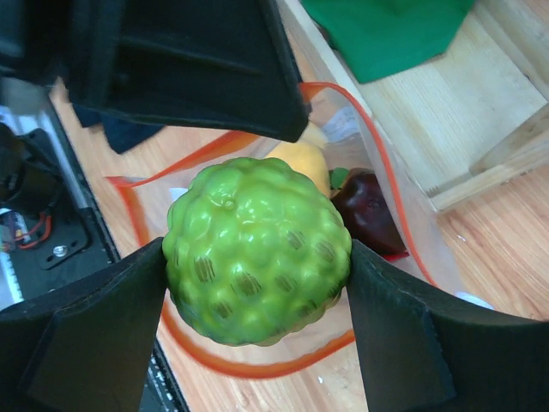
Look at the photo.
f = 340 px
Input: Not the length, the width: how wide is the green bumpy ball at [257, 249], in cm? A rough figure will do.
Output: 7
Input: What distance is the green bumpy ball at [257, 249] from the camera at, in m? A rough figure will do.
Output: 0.11
